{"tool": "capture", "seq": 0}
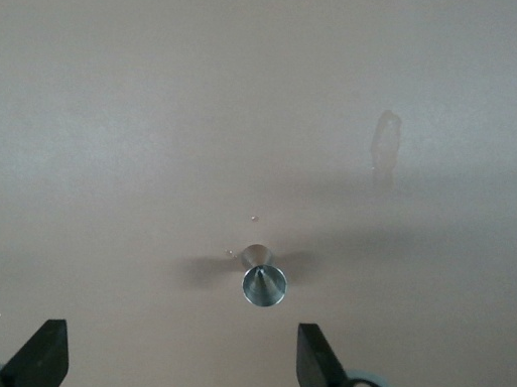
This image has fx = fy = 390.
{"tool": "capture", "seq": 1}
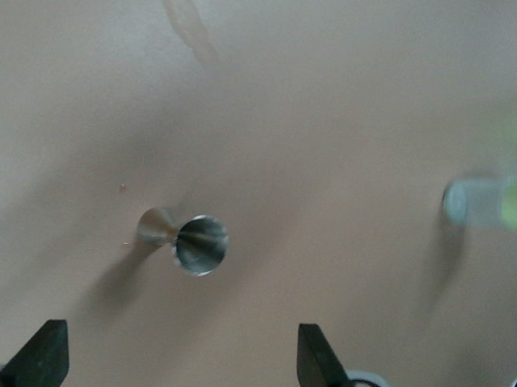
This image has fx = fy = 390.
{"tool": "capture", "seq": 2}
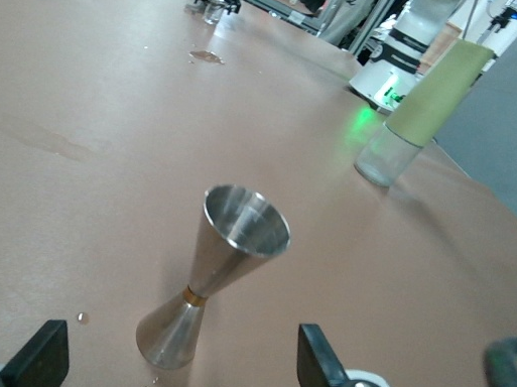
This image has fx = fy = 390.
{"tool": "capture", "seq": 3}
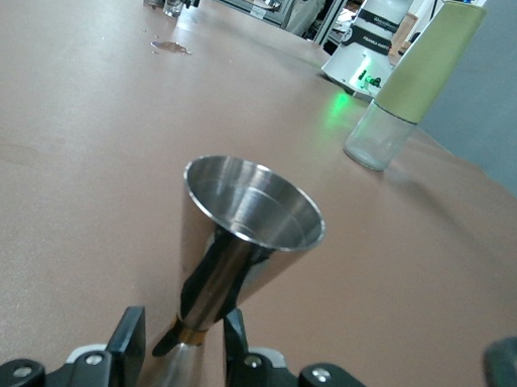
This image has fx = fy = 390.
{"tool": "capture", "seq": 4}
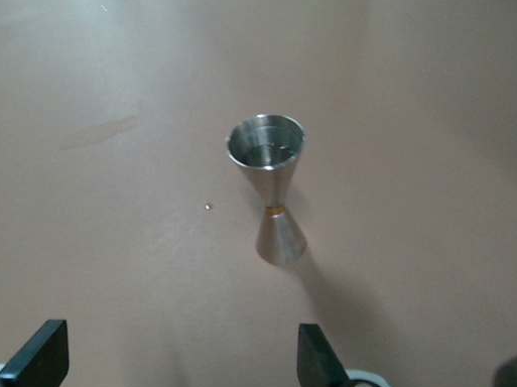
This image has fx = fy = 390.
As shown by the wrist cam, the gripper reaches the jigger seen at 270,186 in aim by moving up.
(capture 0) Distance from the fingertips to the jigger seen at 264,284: 27.8 cm.
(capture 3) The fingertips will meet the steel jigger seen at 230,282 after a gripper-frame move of 1.7 cm right, 4.0 cm up and 4.3 cm back.
